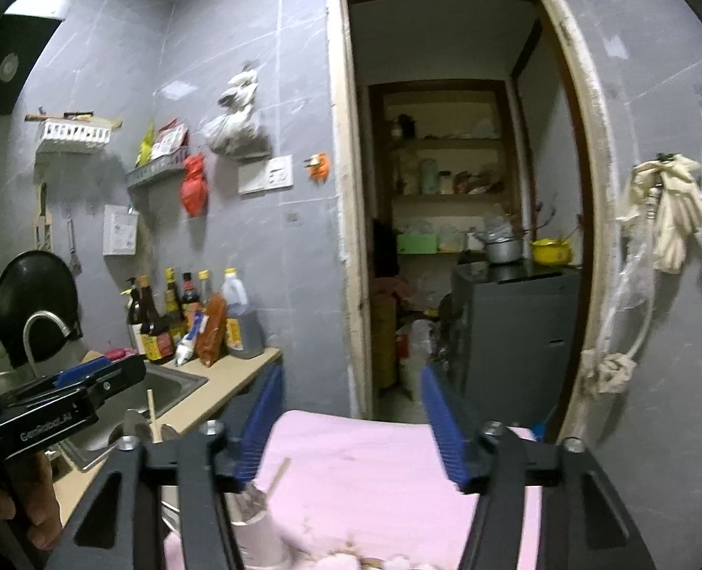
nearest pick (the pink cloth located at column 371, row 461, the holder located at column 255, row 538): holder
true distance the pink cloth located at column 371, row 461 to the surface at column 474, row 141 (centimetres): 197.1
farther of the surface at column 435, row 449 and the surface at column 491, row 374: surface at column 491, row 374
